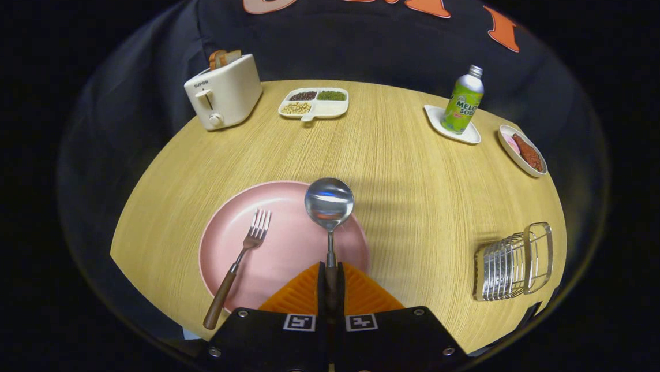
How much larger is the depth of the round wooden table at (408, 169) than that of the pink plate at (281, 250)?
1: 4.7 in 2: 6.9 in 3: 2.2 in 4: 3.2 in
-> 4
the fork at (225, 289) or the divided snack dish at (314, 103) nearer to camera
1: the divided snack dish 2: the fork
-> 2
How far is the green soda bottle at (464, 101) away from the cream toaster at (224, 91)?
1: 68.2 in 2: 19.5 in 3: 44.9 in 4: 29.5 in
-> 2
What distance is the spoon at (329, 204) from the camera at?
1: 6.4 in 2: 1.4 in 3: 3.0 in
-> 1
how far away is the pink plate at (281, 250) from the divided snack dish at (314, 103)
1: 14.6 in 2: 72.1 in 3: 24.8 in 4: 42.3 in
-> 1
For this image, is the point at (454, 201) less than 20 in away from the camera?
1: Yes 2: No
-> 1
distance camera the point at (476, 185)
1: 5.1 in 2: 10.6 in
-> 2
